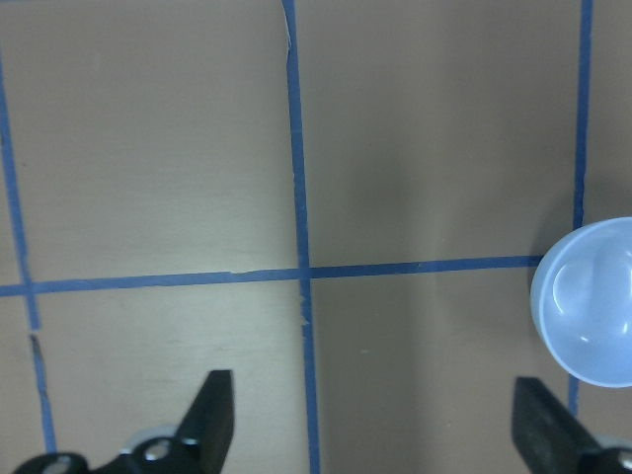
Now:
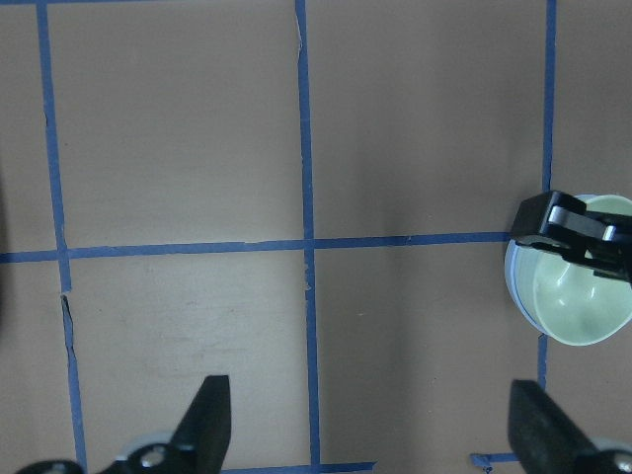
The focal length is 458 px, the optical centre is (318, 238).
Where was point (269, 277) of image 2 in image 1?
[260, 312]
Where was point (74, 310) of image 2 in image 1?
[45, 351]
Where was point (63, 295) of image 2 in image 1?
[32, 335]
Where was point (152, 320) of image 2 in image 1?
[131, 360]
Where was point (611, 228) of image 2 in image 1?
moved
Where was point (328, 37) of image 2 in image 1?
[322, 34]
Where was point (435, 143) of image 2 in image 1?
[449, 155]
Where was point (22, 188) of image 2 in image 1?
out of view
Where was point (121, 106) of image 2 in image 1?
[86, 120]
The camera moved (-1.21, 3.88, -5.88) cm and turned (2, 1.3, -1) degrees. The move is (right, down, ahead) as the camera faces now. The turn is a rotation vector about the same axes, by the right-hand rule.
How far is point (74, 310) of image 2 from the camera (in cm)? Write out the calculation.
In image 1: (45, 351)
Lens distortion: small
Corrected for the turn = (45, 351) rotated by (-2, -1.3, 1) degrees = (26, 365)
Parallax in y = 365 - 310 = 55 px
Pixels from centre = 365 - 238 = 127 px
Depth = (focal length * move down - pixels from centre * move ahead) / parallax = (458 * 3.88 - 127 * (-5.88)) / 55 = (1777.04 - (-746.76)) / 55 = 2523.8 / 55 = 45.9 cm
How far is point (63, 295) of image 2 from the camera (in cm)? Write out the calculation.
In image 1: (32, 335)
Lens distortion: small
Corrected for the turn = (32, 335) rotated by (-2, -1.3, 1) degrees = (13, 348)
Parallax in y = 348 - 295 = 53 px
Pixels from centre = 348 - 238 = 110 px
Depth = (focal length * move down - pixels from centre * move ahead) / parallax = (458 * 3.88 - 110 * (-5.88)) / 53 = (1777.04 - (-646.8)) / 53 = 2423.84 / 53 = 45.7 cm
